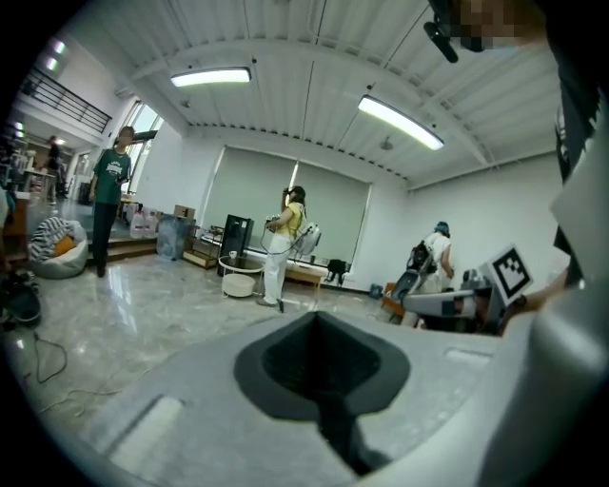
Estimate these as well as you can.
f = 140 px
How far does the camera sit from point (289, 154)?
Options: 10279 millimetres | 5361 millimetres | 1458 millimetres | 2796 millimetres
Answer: 2796 millimetres
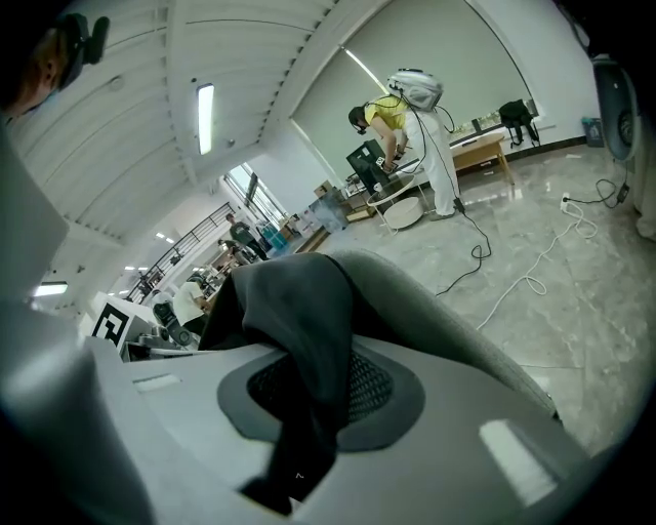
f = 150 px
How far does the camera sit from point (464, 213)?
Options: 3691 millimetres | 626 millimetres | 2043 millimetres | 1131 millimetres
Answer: 1131 millimetres
